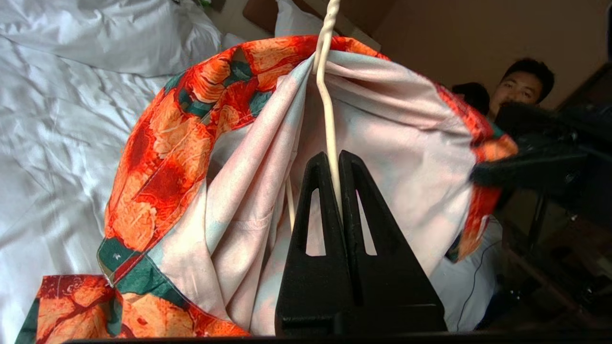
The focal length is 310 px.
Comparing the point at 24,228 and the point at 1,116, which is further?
the point at 1,116

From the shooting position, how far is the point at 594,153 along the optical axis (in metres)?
0.180

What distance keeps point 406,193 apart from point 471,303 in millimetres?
1227

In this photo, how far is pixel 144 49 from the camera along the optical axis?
798 millimetres

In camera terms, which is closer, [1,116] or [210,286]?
[210,286]

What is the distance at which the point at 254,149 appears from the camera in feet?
0.539

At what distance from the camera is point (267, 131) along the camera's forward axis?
6.32 inches

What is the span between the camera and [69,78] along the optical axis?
2.099 ft

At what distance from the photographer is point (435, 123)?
0.562 feet

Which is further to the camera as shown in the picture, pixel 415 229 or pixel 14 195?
pixel 14 195

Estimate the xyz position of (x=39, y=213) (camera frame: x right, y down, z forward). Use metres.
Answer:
(-0.336, 0.045, 0.386)

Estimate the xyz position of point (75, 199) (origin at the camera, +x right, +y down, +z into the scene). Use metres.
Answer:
(-0.325, 0.031, 0.433)

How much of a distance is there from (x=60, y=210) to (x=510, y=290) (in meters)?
1.396

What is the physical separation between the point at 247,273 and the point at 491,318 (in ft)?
4.342

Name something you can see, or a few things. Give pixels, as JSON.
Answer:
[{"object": "person", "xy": [523, 88]}]

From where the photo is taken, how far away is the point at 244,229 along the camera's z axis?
186 millimetres

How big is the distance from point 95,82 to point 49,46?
0.382 feet

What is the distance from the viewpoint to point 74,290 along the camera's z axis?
13.06 inches
